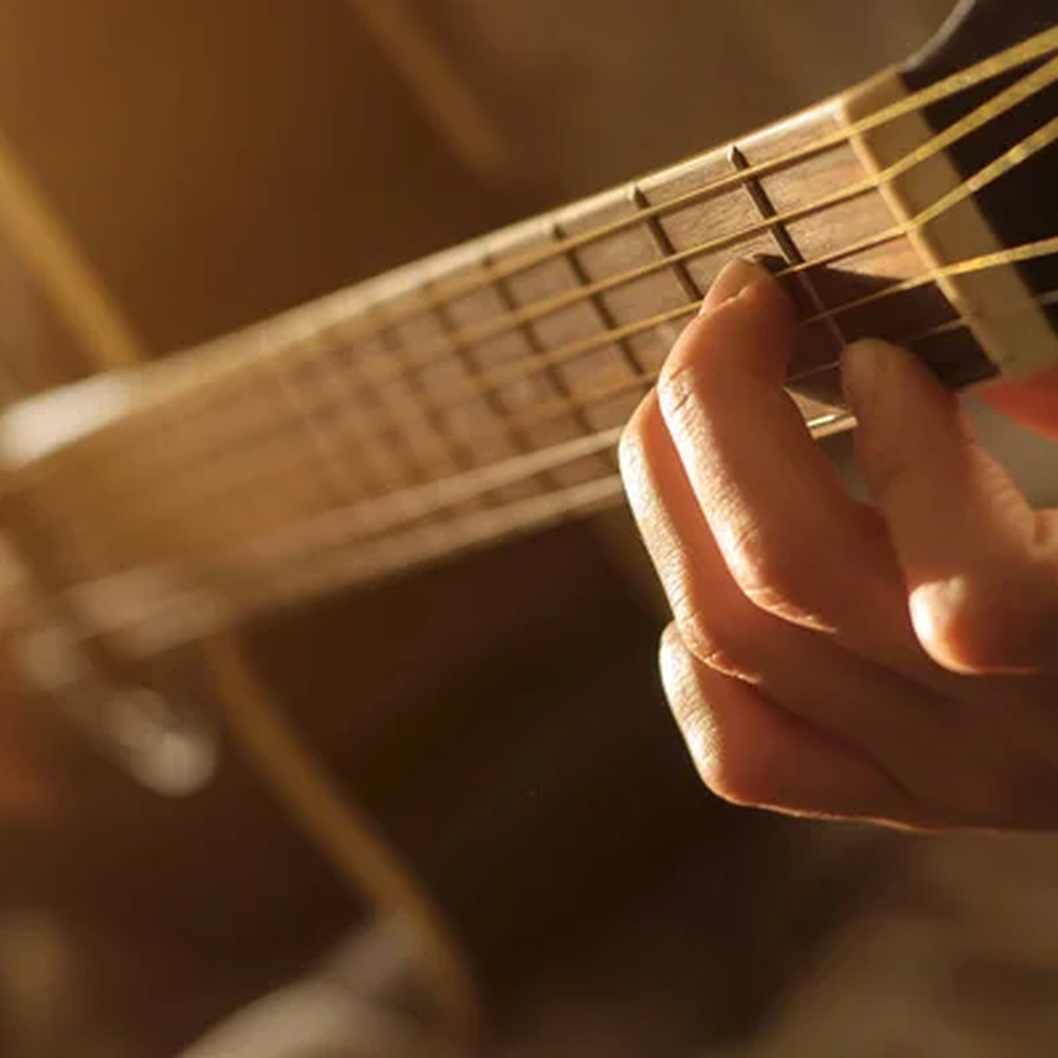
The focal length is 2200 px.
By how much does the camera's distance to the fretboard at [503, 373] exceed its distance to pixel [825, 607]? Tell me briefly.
The fretboard at [503, 373] sits 127 mm further back.
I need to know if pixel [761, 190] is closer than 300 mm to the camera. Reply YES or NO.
NO
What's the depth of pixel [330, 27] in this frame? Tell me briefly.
Its depth is about 773 mm.
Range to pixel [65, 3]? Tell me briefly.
Roughly 779 mm from the viewpoint.
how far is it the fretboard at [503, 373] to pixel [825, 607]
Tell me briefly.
Approximately 155 mm.
